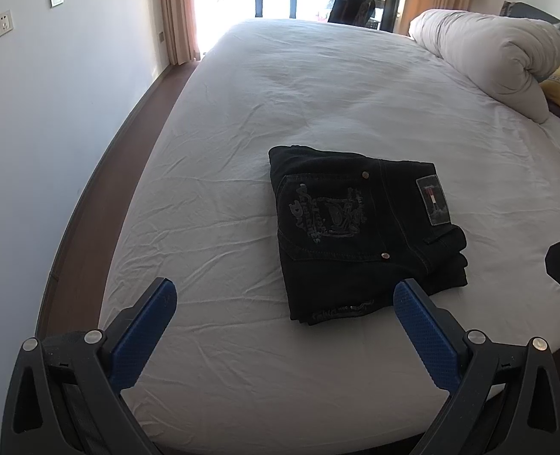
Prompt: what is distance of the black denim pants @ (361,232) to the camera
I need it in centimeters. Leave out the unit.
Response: 28.6

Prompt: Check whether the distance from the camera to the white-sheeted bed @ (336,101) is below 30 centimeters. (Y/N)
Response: N.

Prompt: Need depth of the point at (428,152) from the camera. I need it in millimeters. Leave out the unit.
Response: 452

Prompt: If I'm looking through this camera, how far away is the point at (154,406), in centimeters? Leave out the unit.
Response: 19.6

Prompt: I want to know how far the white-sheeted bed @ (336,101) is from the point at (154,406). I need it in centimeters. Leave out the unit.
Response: 63.1

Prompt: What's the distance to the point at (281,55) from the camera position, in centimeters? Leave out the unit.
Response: 72.4

